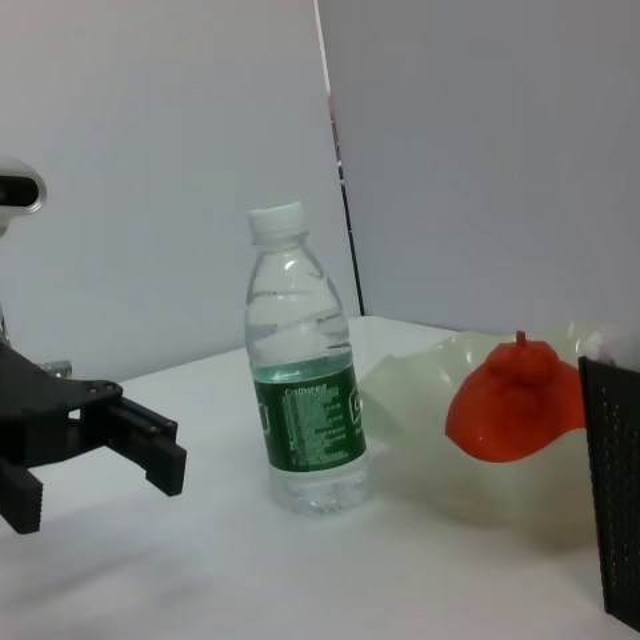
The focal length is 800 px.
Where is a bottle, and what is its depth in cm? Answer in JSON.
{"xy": [298, 332], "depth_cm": 44.8}
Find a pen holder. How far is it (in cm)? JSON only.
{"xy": [611, 387], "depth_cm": 29.6}
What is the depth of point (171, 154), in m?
0.868
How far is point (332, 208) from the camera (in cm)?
93.8
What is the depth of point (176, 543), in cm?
47.0
